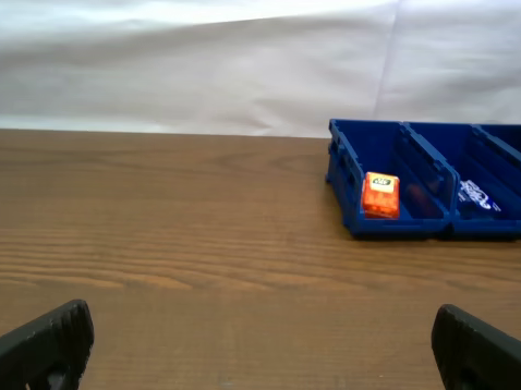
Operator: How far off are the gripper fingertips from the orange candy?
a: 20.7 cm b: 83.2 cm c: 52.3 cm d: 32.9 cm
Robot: d
